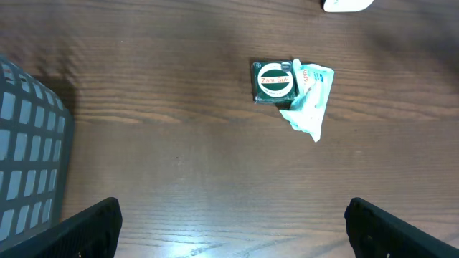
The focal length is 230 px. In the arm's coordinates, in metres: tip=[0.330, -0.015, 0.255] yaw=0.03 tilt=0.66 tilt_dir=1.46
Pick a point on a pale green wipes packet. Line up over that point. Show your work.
Pale green wipes packet: pixel (305, 115)
Going straight down, the gripper lands at: (211, 184)
Error right in the picture ≈ 0.136 m
Error up in the picture ≈ 0.103 m
Picture right, in the arm's axes = (cos(yaw), sin(yaw)) = (cos(0.03), sin(0.03)) = (1.000, 0.030)
Picture up, in the arm's axes = (-sin(yaw), cos(yaw)) = (-0.030, 1.000)
Move = error right · picture right + error up · picture up = 0.136 · (1.000, 0.030) + 0.103 · (-0.030, 1.000) = (0.133, 0.107) m
Goal = tip + move = (0.330, -0.015) + (0.133, 0.107) = (0.463, 0.092) m
Distance to move = √(0.133² + 0.107²) = 0.171 m
Lined up to begin with (within 0.02 m)? 0.171 ≥ 0.02, so no
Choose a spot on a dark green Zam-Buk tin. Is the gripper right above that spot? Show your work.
Dark green Zam-Buk tin: pixel (275, 87)
Going straight down, the gripper lands at: (211, 184)
Error right in the picture ≈ 0.094 m
Error up in the picture ≈ 0.149 m
Picture right, in the arm's axes = (cos(yaw), sin(yaw)) = (cos(0.03), sin(0.03)) = (1.000, 0.030)
Picture up, in the arm's axes = (-sin(yaw), cos(yaw)) = (-0.030, 1.000)
Move = error right · picture right + error up · picture up = 0.094 · (1.000, 0.030) + 0.149 · (-0.030, 1.000) = (0.090, 0.152) m
Goal = tip + move = (0.330, -0.015) + (0.090, 0.152) = (0.420, 0.137) m
Distance to move = √(0.090² + 0.152²) = 0.177 m
Lined up (within 0.02 m)? 0.177 ≥ 0.02, so no
